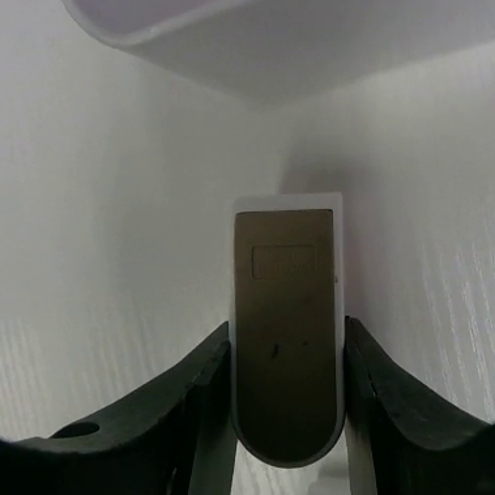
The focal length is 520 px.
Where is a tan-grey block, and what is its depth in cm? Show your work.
Location: (287, 298)
Opposite edges: (286, 195), (286, 468)
Span in the image = 468 - 195 = 273 px
Physical span ≈ 6.4 cm
Depth = focal length * physical span / span in the image = 520 * 6.4 / 273 = 12.2 cm
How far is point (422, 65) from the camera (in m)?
0.143
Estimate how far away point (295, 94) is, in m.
0.147
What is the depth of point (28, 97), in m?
0.172
